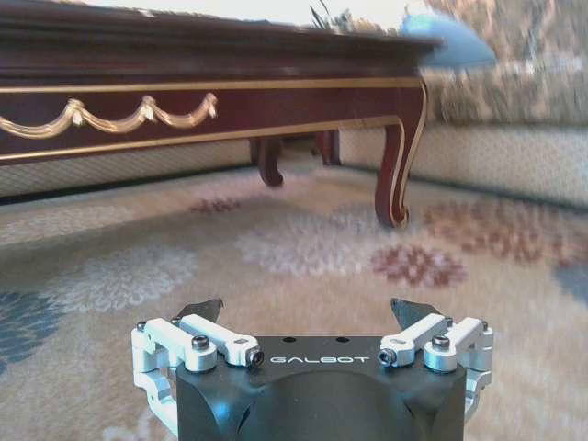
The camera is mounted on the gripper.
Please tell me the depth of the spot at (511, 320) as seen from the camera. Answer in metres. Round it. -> 0.62
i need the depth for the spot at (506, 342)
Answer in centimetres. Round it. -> 56
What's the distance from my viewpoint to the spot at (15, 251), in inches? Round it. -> 40
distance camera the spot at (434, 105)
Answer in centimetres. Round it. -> 135
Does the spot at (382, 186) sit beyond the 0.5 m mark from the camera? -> yes
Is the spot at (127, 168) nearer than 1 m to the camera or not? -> no
